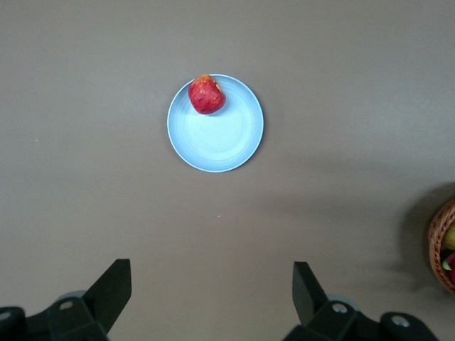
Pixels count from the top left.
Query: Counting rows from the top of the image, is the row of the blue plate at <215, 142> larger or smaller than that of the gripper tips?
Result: smaller
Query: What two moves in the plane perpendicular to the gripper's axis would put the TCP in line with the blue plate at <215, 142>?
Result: left by 0.8 in, then up by 3.6 in
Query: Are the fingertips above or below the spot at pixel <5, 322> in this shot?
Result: above
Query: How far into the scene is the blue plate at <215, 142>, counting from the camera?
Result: 23.0 in
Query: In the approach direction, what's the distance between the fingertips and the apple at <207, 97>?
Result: 14.2 in
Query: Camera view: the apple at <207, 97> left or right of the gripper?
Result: left
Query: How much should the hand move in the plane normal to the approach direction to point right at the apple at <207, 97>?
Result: left by 1.2 in, then up by 6.7 in
